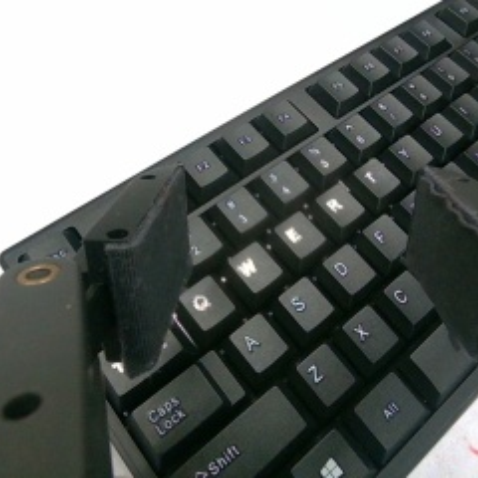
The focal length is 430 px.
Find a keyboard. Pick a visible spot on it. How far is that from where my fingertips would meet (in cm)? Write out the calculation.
Where the fingertips would meet: pixel (290, 220), depth ≈ 10.8 cm
Keyboard: pixel (313, 381), depth ≈ 12.4 cm
Forward = object depth - fingertip depth = 12.4 - 10.8 = 1.6 cm
Right of the fingertips ≈ 0.7 cm
Down from the fingertips ≈ 4.6 cm
Straight-line distance = √(forward² + right² + down²) = √(1.6² + 0.7² + 4.6²) = 4.9 cm
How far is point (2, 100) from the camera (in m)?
0.183
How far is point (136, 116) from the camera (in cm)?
18.6
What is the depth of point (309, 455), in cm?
11.6
